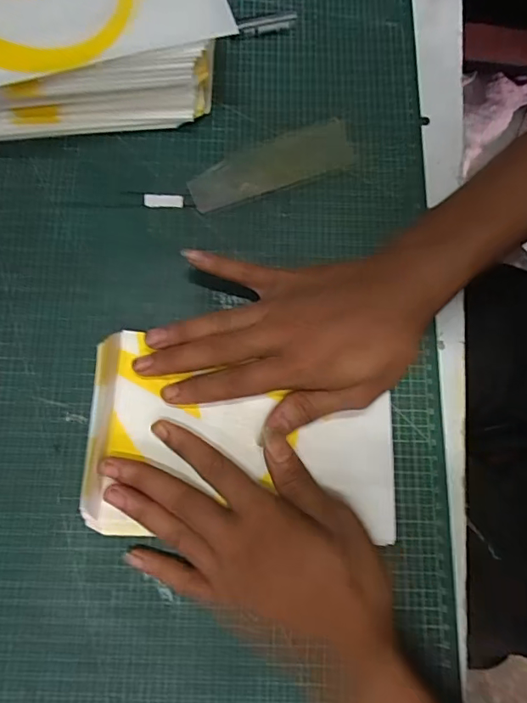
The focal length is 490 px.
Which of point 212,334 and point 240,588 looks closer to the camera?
point 240,588

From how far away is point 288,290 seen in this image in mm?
318

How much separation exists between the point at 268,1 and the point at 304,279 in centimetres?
25.1

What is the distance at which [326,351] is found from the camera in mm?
294

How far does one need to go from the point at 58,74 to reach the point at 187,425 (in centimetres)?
24.1

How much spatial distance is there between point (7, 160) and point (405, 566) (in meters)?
0.395

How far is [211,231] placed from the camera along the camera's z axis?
35.2cm

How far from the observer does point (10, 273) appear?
340mm

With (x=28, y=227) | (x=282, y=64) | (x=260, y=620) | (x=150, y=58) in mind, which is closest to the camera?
(x=260, y=620)

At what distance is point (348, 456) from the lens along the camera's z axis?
11.98 inches

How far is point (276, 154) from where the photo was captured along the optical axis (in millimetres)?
368

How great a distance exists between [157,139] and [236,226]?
3.63 inches

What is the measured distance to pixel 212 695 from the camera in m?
0.295

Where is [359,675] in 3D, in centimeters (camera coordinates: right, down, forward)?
(4.6, 15.6, 24.6)

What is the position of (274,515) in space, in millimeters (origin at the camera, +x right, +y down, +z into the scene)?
(6, 90, 275)

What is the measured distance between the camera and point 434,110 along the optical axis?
382mm

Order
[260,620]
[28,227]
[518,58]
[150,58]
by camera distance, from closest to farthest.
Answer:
[260,620]
[150,58]
[28,227]
[518,58]

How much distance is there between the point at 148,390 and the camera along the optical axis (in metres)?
0.310

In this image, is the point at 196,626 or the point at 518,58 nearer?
the point at 196,626

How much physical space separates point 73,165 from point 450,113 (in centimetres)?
29.2

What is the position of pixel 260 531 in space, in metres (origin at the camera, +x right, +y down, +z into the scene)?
(-0.002, 0.099, 0.275)

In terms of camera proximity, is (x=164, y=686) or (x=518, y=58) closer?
(x=164, y=686)

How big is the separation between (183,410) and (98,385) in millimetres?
56
